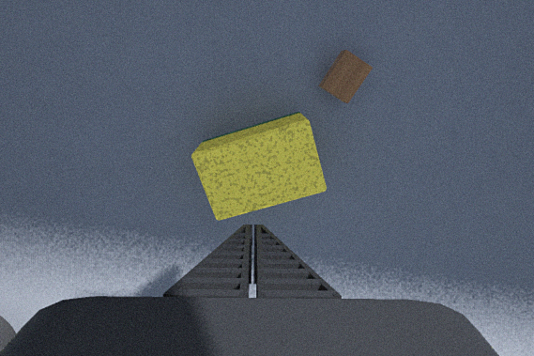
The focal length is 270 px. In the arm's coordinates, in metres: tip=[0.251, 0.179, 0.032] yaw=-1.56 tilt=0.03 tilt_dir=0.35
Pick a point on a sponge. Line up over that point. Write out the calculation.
Sponge: at (259, 166)
Going straight down, the gripper lands at: (255, 167)
Offset right in the picture ≈ 0.003 m
Offset up in the picture ≈ 0.001 m
Picture right, in the arm's axes = (cos(yaw), sin(yaw)) = (cos(-1.56), sin(-1.56)) = (0.011, -1.000)
Picture up, in the arm's axes = (-sin(yaw), cos(yaw)) = (1.000, 0.011)
Move = offset right × picture right + offset up × picture up = 0.003 × (0.011, -1.000) + 0.001 × (1.000, 0.011) = (0.001, -0.003) m
Target = tip + move = (0.251, 0.179) + (0.001, -0.003) = (0.252, 0.176) m
Distance to move = √(0.001² + (-0.003)²) = 0.003 m
Already lined up (within 0.02 m)? 0.003 < 0.02, so yes
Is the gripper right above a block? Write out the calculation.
Block: at (345, 76)
Going straight down, the gripper lands at: (255, 167)
Offset right in the picture ≈ 0.065 m
Offset up in the picture ≈ 0.062 m
Picture right, in the arm's axes = (cos(yaw), sin(yaw)) = (cos(-1.56), sin(-1.56)) = (0.011, -1.000)
Picture up, in the arm's axes = (-sin(yaw), cos(yaw)) = (1.000, 0.011)
Move = offset right × picture right + offset up × picture up = 0.065 × (0.011, -1.000) + 0.062 × (1.000, 0.011) = (0.063, -0.064) m
Target = tip + move = (0.251, 0.179) + (0.063, -0.064) = (0.314, 0.115) m
Distance to move = √(0.063² + (-0.064)²) = 0.090 m
Lined up (within 0.02 m)? 0.090 ≥ 0.02, so no
